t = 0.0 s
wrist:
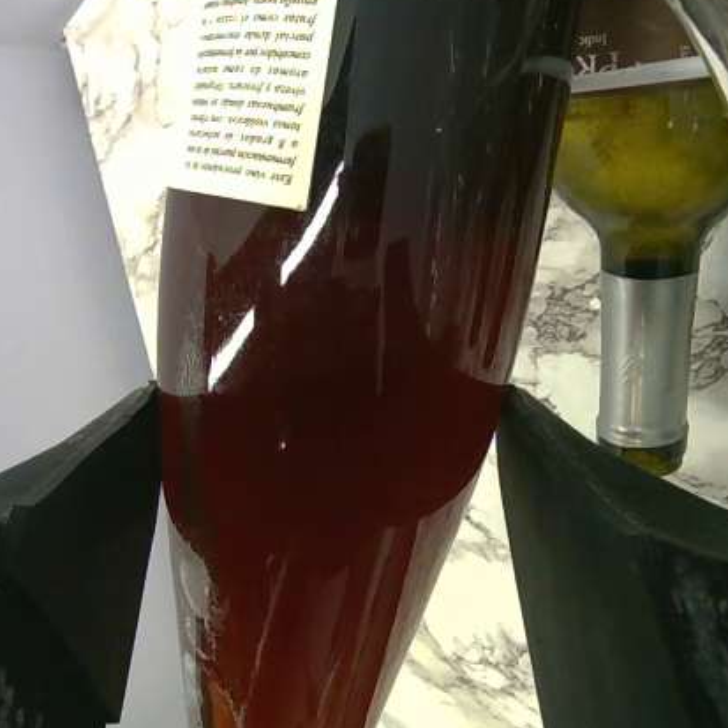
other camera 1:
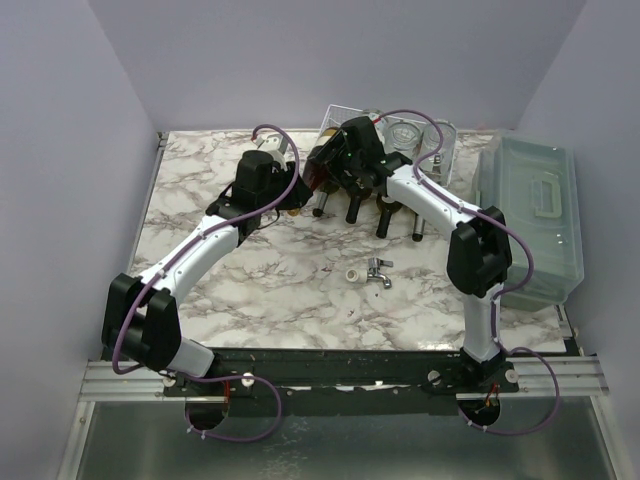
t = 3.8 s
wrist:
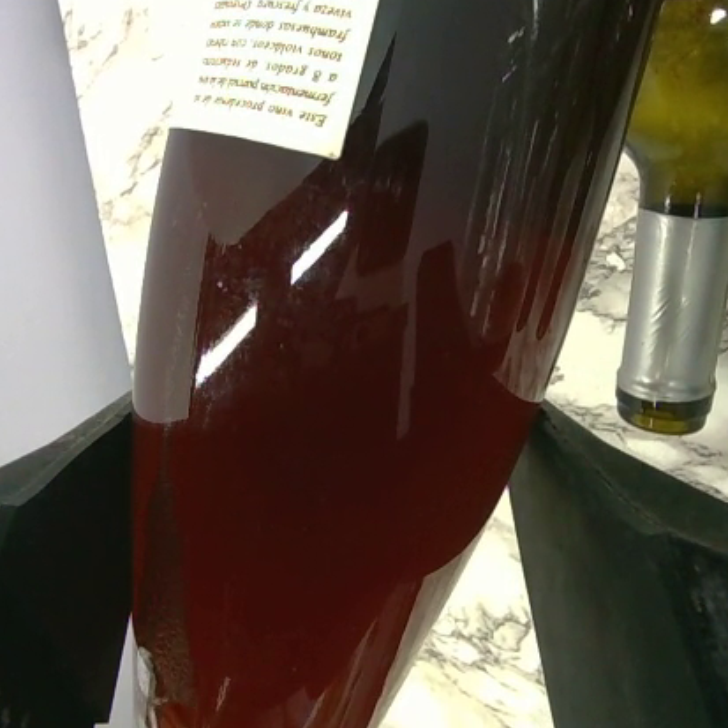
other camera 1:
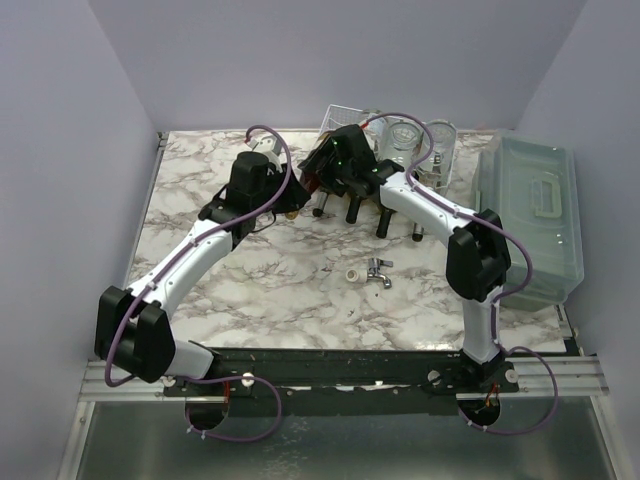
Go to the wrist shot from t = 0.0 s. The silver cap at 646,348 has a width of one inch.
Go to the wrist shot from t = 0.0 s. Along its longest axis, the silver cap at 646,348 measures two inches.
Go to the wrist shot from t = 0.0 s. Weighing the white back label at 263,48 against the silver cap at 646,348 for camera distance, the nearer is the white back label.
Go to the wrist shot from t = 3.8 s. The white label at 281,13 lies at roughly three inches from the camera.
